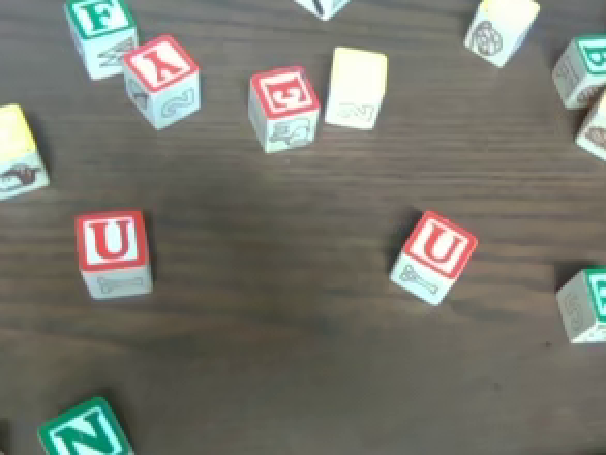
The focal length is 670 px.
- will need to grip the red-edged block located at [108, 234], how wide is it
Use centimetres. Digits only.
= 3.1
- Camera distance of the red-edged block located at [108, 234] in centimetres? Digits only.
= 31.2
